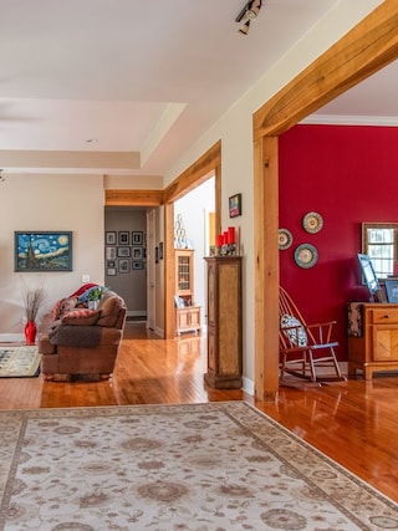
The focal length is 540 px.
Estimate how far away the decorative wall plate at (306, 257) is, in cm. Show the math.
Edge pixels: (306, 243), (306, 269)
Physical size ≈ 29.4 cm
Size in pixels = 269 - 243 = 26 px
Distance = focal length · physical size / size in pixels = 540 · 29.4 / 26 = 610.6 cm
